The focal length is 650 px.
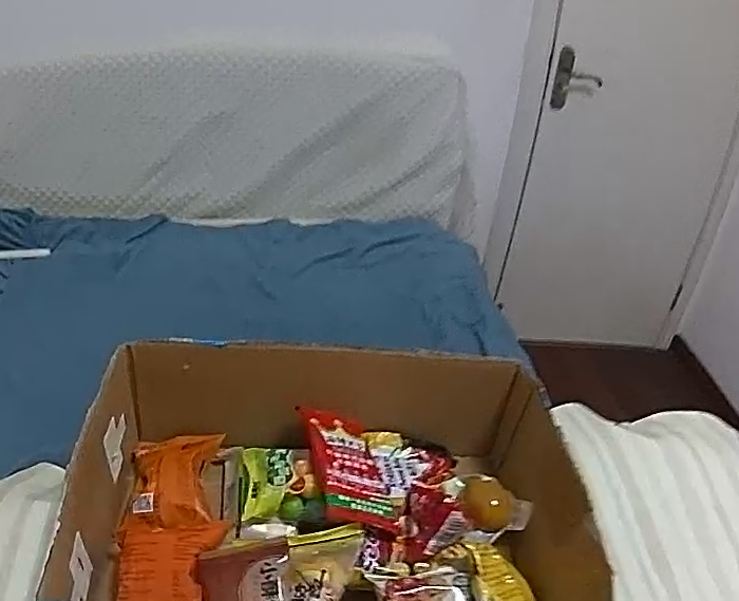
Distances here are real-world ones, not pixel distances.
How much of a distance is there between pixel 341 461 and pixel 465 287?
3.504ft

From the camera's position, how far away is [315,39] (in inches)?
62.07

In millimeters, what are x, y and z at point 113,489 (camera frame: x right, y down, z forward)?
(-191, 138, 442)

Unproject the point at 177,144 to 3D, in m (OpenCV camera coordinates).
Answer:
(-0.460, -0.409, 1.561)

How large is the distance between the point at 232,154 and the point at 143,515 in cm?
130.0

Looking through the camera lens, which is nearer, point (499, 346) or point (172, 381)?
point (172, 381)

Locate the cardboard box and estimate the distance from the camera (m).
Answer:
[548,430], 0.471 m

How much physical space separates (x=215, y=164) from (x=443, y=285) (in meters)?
0.647

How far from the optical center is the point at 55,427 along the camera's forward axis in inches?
38.25

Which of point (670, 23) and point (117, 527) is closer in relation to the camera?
point (117, 527)

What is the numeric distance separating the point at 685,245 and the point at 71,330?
2.028 metres

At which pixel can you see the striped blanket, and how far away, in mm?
(707,540), 491 mm

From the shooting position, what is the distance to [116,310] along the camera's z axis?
1260mm

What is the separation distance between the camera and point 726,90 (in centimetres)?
185.1

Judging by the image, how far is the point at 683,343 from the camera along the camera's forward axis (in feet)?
7.742

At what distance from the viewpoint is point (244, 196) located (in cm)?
166.5

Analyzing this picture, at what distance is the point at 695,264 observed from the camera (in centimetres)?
221.8

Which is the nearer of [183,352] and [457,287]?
[183,352]

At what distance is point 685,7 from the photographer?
167.6cm
